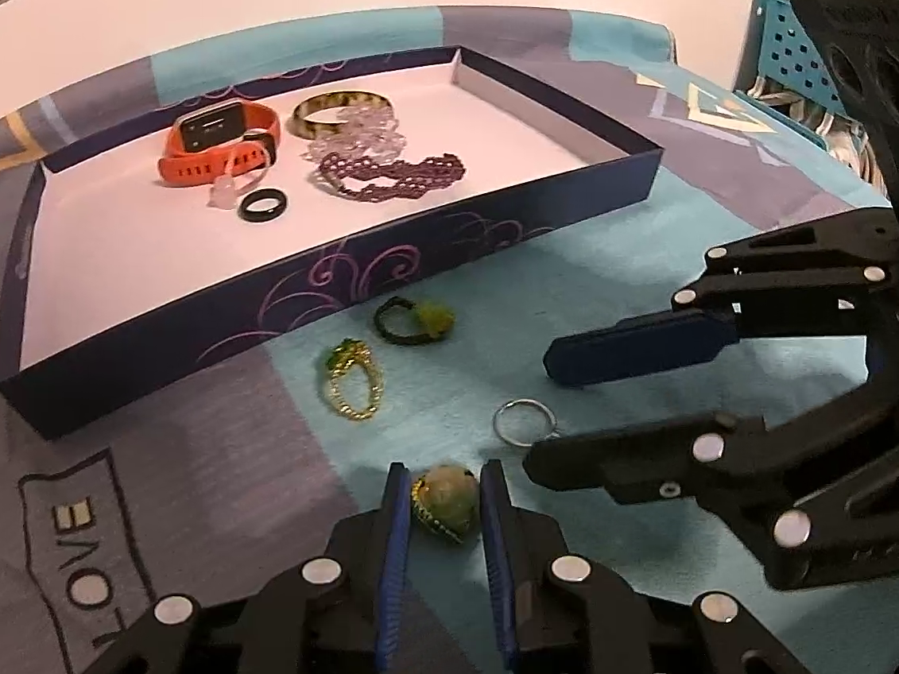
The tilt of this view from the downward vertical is 41°.
